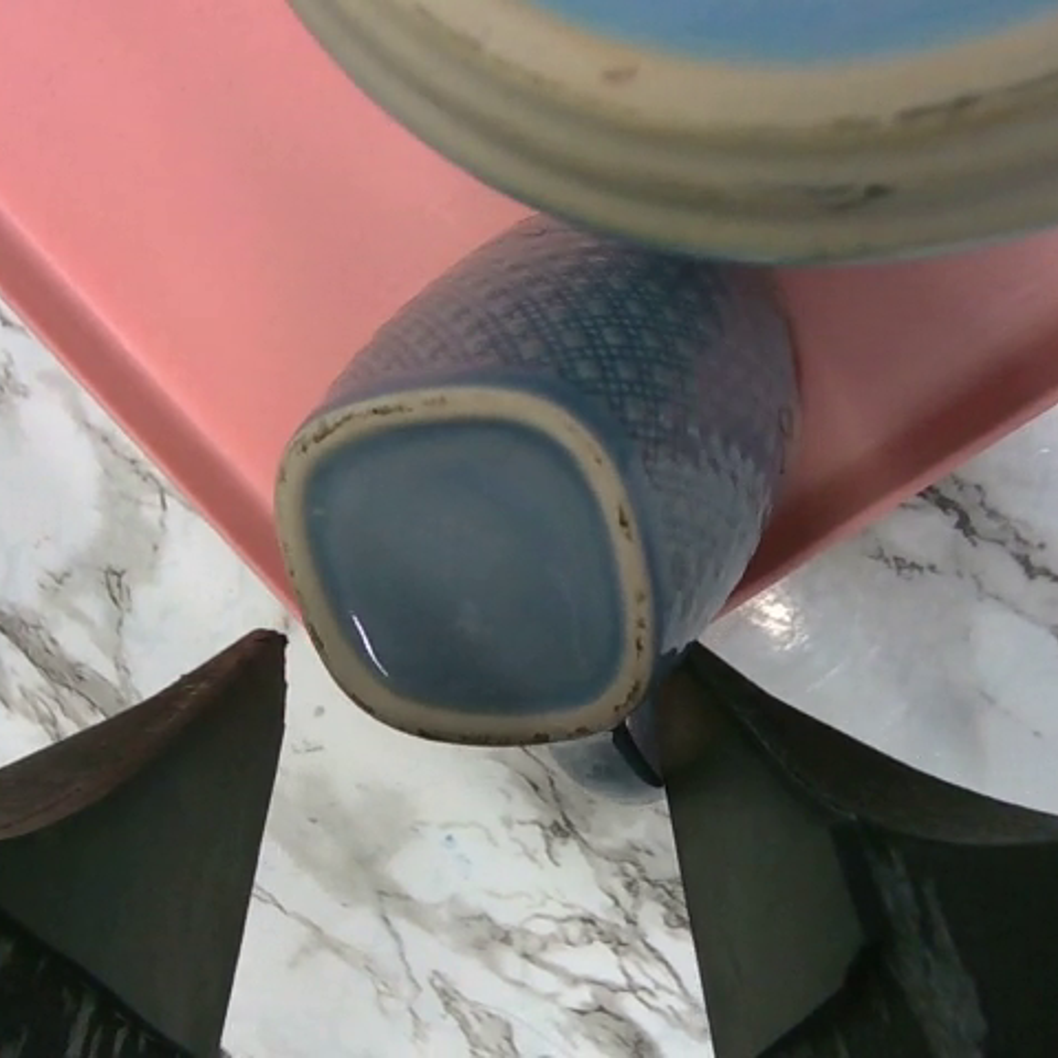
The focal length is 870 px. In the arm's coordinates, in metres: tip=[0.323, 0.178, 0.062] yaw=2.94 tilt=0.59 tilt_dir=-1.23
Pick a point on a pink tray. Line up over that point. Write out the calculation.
Pink tray: pixel (199, 214)
Where the gripper would land: (542, 548)
Offset right in the image ≈ -0.076 m
Offset up in the image ≈ 0.069 m
Image right, in the arm's axes = (cos(yaw), sin(yaw)) = (cos(2.94), sin(2.94)) = (-0.980, 0.200)
Image up, in the arm's axes = (-sin(yaw), cos(yaw)) = (-0.200, -0.980)
Move = offset right × image right + offset up × image up = -0.076 × (-0.980, 0.200) + 0.069 × (-0.200, -0.980) = (0.061, -0.083) m
Target = tip + move = (0.323, 0.178) + (0.061, -0.083) = (0.384, 0.095) m
Length of the move = √(0.061² + (-0.083)²) = 0.103 m
Already lined up (within 0.02 m)? 0.103 ≥ 0.02, so no
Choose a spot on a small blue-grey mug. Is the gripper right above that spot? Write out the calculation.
Small blue-grey mug: pixel (527, 490)
Where the gripper would land: (542, 548)
Offset right in the image ≈ 0.025 m
Offset up in the image ≈ 0.046 m
Image right, in the arm's axes = (cos(yaw), sin(yaw)) = (cos(2.94), sin(2.94)) = (-0.980, 0.200)
Image up, in the arm's axes = (-sin(yaw), cos(yaw)) = (-0.200, -0.980)
Move = offset right × image right + offset up × image up = 0.025 × (-0.980, 0.200) + 0.046 × (-0.200, -0.980) = (-0.034, -0.040) m
Target = tip + move = (0.323, 0.178) + (-0.034, -0.040) = (0.289, 0.138) m
Length of the move = √((-0.034)² + (-0.040)²) = 0.052 m
Lined up (within 0.02 m)? 0.052 ≥ 0.02, so no
